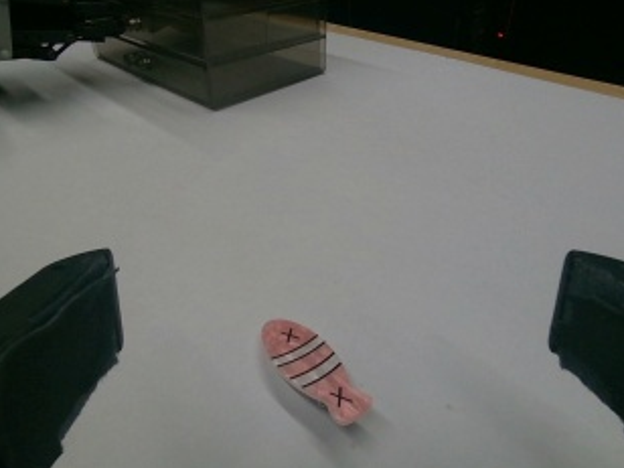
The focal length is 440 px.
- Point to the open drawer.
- I can't find the open drawer in this picture.
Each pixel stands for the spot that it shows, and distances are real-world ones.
- Distance, the spot at pixel x=59, y=152 to the spot at pixel x=357, y=246? Reply in plain English.
- A string stretched from the spot at pixel x=59, y=152 to the spot at pixel x=357, y=246 would measure 22.5 centimeters.
- In this picture, how far from the camera is the spot at pixel x=13, y=306? Reply in plain English.
- The image puts the spot at pixel x=13, y=306 at a depth of 6.3 centimeters.
